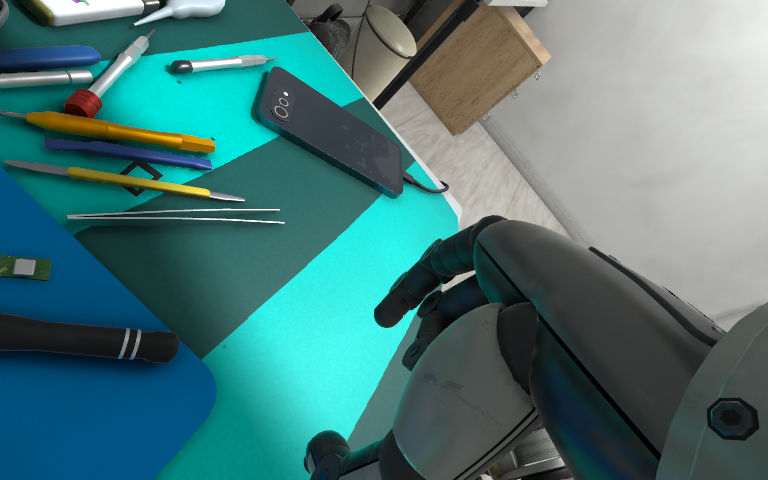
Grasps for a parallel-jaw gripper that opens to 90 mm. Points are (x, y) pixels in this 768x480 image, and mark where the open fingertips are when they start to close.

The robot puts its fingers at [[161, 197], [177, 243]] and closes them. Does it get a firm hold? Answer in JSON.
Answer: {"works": true}

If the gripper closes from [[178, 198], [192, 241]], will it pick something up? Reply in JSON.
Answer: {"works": true}

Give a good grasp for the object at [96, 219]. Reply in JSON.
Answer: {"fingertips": [[181, 197], [196, 242]]}

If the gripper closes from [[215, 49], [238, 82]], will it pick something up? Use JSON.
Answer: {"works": true}

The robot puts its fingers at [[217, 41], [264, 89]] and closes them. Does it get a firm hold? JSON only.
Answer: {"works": false, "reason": "blocked"}

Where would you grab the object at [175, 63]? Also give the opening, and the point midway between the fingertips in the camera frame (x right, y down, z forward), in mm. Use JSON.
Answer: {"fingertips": [[215, 52], [238, 80]], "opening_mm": 29, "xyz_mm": [-127, -141, 319]}

